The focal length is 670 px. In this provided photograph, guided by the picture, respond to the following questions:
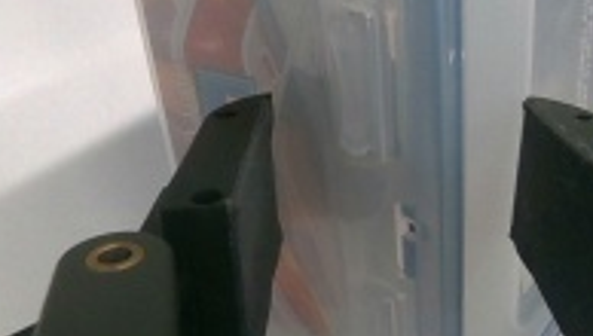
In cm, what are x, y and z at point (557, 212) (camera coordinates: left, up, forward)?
(-3.8, -0.6, 9.4)

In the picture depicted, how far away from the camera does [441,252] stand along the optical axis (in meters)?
0.109

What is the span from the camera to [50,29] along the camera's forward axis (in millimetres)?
181

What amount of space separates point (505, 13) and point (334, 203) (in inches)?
1.84

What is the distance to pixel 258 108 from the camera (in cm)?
11.3

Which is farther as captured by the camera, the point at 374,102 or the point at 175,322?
the point at 374,102

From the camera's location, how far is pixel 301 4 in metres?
0.112

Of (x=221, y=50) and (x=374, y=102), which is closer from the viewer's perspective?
(x=374, y=102)

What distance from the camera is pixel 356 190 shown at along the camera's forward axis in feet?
0.395

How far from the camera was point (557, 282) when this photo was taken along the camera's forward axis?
0.094m

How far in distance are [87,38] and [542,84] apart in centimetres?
12.0

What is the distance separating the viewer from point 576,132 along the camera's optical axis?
3.77 inches

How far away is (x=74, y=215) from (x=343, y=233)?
0.068 m

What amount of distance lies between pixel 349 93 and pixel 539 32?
0.170 ft

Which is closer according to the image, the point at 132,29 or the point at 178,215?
the point at 178,215

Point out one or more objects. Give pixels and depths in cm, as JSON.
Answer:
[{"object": "side latch", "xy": [356, 56], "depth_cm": 10.6}]

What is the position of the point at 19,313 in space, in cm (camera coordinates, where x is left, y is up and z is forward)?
(5.8, -3.1, 14.5)

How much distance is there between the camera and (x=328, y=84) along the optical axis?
114 mm
